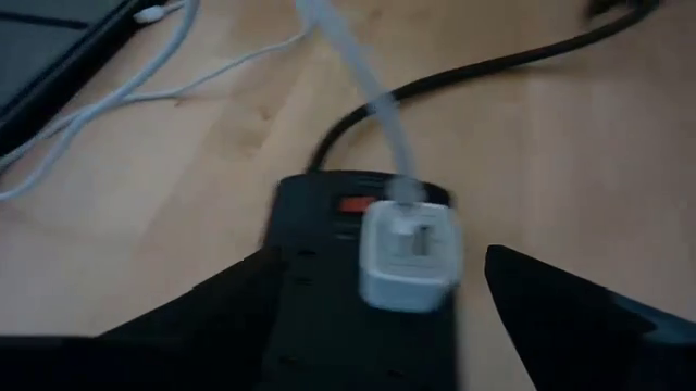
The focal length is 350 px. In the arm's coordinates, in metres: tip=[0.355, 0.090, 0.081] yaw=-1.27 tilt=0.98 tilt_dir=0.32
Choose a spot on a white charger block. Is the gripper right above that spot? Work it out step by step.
White charger block: at (411, 255)
Going straight down, the gripper lands at: (382, 274)
Gap right in the picture: about 0.010 m
Gap up in the picture: about 0.006 m
Picture right, in the arm's axes = (cos(yaw), sin(yaw)) = (cos(-1.27), sin(-1.27)) = (0.296, -0.955)
Picture up, in the arm's axes = (-sin(yaw), cos(yaw)) = (0.955, 0.296)
Move = gap right * picture right + gap up * picture up = 0.010 * (0.296, -0.955) + 0.006 * (0.955, 0.296) = (0.009, -0.008) m
New position = tip + move = (0.355, 0.090) + (0.009, -0.008) = (0.364, 0.082) m
Distance to move = sqrt(0.009^2 + (-0.008)^2) = 0.012 m
Lined up (within 0.02 m)? 0.012 < 0.02, so yes
